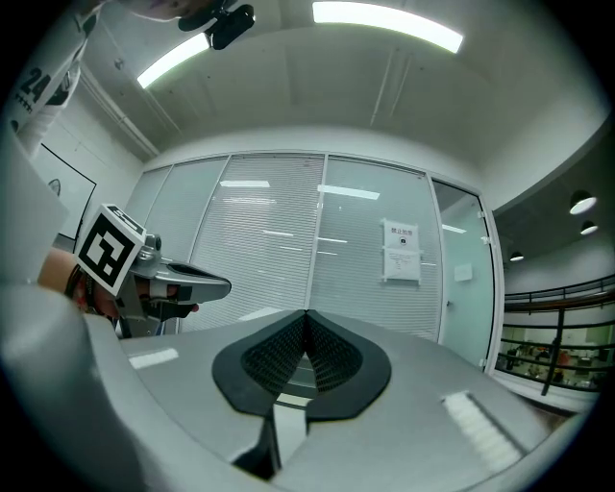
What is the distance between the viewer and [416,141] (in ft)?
4.402

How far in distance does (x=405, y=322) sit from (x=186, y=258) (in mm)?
1862

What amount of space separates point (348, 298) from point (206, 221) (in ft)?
4.511

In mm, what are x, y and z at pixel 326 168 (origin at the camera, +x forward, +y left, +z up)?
(1250, -164, 653)

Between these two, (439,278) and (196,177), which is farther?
(196,177)

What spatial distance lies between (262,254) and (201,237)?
2.090 ft

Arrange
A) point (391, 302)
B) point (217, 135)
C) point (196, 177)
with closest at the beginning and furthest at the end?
point (391, 302) → point (196, 177) → point (217, 135)

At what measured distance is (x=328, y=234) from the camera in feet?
3.542

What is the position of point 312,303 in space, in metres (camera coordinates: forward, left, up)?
(0.941, -0.029, -0.441)

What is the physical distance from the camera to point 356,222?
3.590 feet

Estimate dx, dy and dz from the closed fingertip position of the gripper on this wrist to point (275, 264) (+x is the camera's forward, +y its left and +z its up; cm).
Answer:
(92.5, 23.7, -13.5)

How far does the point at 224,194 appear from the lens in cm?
124.6

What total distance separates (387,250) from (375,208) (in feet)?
1.195

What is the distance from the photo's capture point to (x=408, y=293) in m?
0.906

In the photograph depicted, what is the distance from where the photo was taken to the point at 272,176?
127.4 cm

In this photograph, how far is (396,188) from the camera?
1.166 meters

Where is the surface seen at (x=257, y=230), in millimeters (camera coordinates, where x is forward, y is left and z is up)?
(1118, 414, 73)

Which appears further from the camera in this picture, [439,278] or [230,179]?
[230,179]

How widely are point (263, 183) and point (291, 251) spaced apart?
0.704 m

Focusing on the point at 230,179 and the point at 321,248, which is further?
the point at 230,179

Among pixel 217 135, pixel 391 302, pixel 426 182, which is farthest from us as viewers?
pixel 217 135

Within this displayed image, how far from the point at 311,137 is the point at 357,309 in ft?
5.621

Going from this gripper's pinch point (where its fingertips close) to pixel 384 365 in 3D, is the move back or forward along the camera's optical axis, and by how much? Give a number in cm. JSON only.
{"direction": "back", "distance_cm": 5.7}

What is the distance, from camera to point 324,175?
1.229 meters

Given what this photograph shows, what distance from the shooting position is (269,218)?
1.142 m

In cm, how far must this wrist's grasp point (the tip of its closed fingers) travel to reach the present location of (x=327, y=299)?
92.3

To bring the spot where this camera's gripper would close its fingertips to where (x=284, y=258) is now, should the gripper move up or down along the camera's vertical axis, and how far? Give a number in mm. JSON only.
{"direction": "down", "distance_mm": 92}
